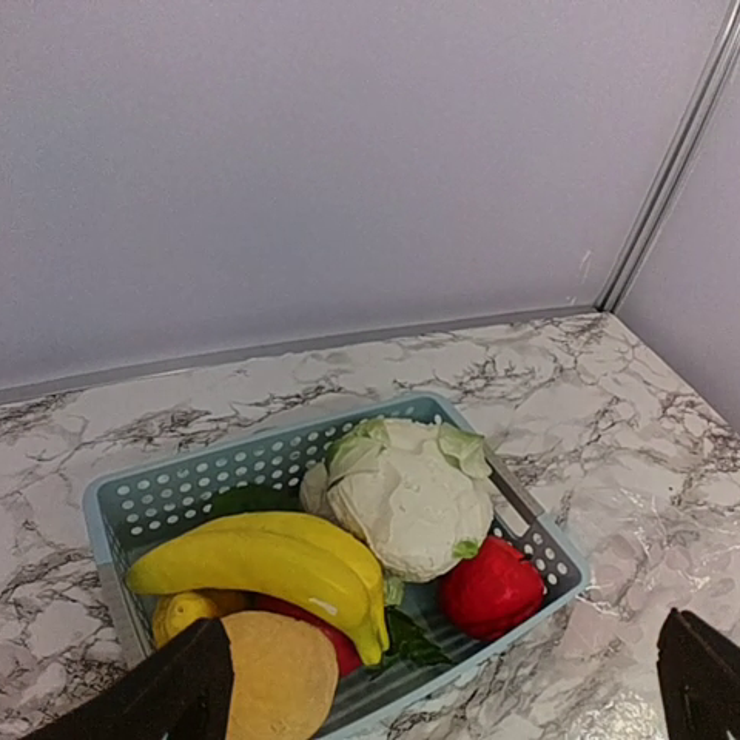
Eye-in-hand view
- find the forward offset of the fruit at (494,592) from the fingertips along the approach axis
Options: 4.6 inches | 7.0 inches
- 7.0 inches
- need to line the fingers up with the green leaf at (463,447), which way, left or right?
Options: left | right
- right
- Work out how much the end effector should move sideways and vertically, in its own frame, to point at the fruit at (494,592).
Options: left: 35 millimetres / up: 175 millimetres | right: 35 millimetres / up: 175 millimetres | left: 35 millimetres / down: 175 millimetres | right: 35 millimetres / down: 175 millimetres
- right: 35 millimetres / down: 175 millimetres
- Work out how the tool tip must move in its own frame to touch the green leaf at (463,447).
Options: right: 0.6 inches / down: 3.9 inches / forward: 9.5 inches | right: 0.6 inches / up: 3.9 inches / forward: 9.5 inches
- right: 0.6 inches / down: 3.9 inches / forward: 9.5 inches
